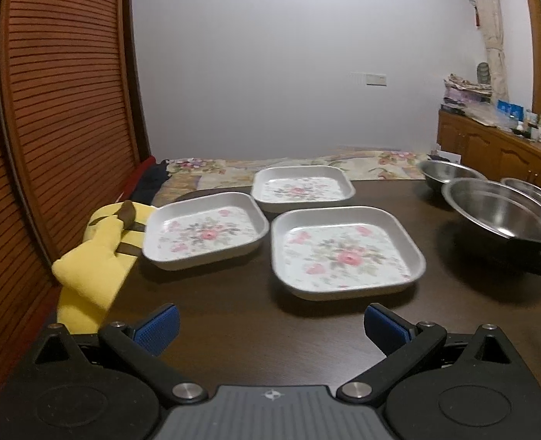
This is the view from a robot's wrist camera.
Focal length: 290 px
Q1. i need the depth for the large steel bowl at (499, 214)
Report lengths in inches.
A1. 12.7

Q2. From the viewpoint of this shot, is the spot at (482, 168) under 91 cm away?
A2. Nope

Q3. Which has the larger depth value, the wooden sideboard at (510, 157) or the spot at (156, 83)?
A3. spot at (156, 83)

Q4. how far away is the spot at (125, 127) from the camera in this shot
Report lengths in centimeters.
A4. 112.0

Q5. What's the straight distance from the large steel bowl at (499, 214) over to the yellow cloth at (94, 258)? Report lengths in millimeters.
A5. 659

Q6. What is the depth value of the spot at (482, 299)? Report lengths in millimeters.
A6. 225

